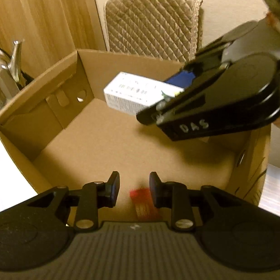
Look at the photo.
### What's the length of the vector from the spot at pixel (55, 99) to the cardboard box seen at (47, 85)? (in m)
0.036

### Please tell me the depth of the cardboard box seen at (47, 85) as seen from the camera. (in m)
0.257

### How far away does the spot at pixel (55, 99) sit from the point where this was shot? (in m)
0.287

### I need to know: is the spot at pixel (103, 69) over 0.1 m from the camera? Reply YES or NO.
YES

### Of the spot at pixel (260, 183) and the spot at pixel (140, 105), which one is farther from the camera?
spot at pixel (140, 105)

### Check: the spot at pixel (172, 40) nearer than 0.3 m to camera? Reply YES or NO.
NO

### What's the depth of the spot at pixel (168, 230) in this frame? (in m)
0.058

